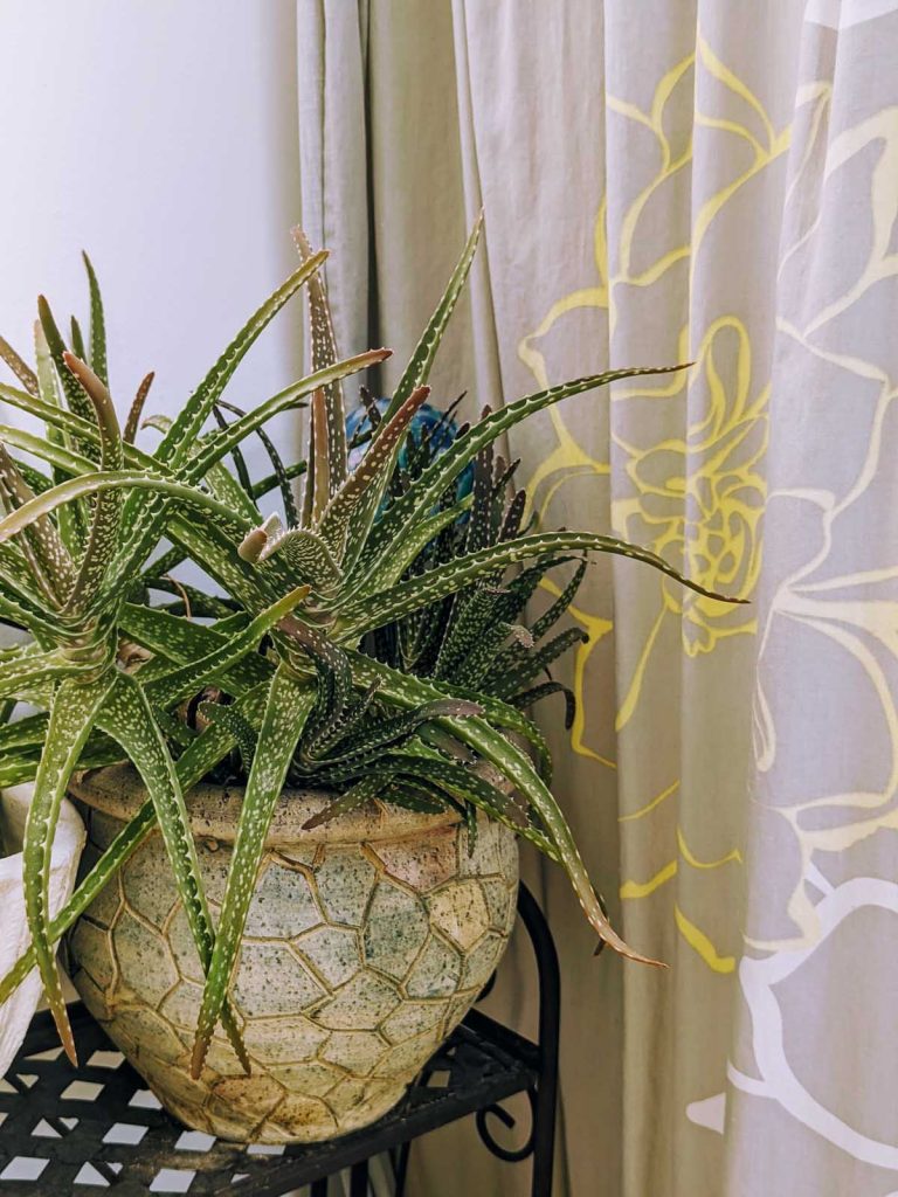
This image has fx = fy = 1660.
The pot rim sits 0.826 m from the camera.
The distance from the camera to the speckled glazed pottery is 0.828 m.
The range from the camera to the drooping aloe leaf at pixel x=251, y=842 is 0.773 m.
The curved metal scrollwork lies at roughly 1.107 m from the camera.
